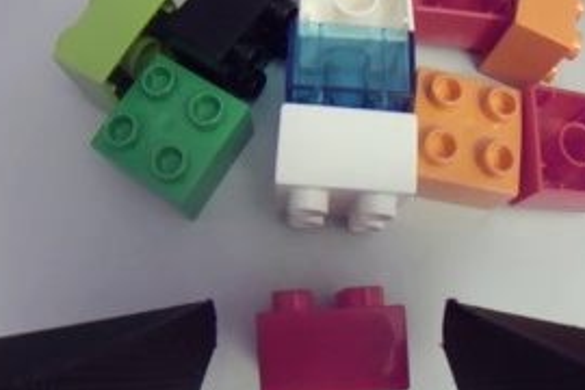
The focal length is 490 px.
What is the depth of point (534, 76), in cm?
14.5
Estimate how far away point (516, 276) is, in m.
0.14
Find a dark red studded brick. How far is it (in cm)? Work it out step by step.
Position in the image: (336, 352)
Endpoints: (256, 347), (405, 338)
Size in the image = sqrt((405 - 256)**2 + (347 - 338)**2) = 149 px
Physical size ~ 3.1 cm
Depth = focal length * physical size / size in the image = 490 * 3.1 / 149 = 10.2 cm
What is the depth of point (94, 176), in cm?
13.5
